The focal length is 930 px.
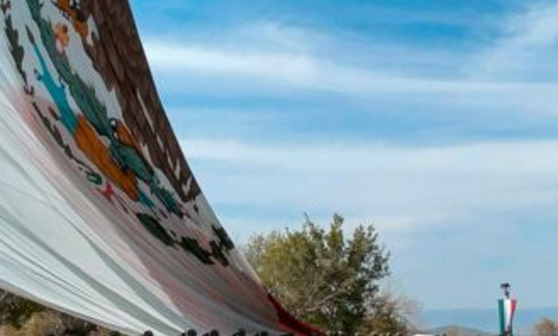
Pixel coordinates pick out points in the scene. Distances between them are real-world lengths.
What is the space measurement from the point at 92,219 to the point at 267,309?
228 inches

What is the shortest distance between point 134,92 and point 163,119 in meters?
0.88

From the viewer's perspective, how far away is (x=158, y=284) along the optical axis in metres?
16.0

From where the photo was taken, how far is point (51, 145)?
12.9m

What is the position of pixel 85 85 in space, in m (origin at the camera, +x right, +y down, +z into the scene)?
(-2.75, -1.17, 13.01)

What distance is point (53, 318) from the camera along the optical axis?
44.4 meters

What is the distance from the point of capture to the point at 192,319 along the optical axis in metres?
17.2

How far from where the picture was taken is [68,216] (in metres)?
13.9

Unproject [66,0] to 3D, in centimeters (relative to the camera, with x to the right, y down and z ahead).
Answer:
(-296, -233, 1266)

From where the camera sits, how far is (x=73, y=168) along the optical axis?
13318mm

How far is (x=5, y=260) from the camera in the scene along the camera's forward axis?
14.1 metres

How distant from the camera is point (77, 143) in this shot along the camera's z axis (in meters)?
13.2

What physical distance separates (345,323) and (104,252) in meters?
28.2

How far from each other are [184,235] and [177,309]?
5.96 ft

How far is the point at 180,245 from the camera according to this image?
51.4ft

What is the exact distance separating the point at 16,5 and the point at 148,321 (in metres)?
6.60

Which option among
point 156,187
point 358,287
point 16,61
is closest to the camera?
point 16,61

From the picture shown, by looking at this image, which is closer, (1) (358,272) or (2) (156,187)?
(2) (156,187)

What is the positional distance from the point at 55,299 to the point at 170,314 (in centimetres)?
253

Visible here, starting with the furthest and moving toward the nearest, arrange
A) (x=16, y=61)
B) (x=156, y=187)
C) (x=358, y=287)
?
(x=358, y=287)
(x=156, y=187)
(x=16, y=61)

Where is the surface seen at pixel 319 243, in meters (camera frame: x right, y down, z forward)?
(1.78, 3.35, 42.28)
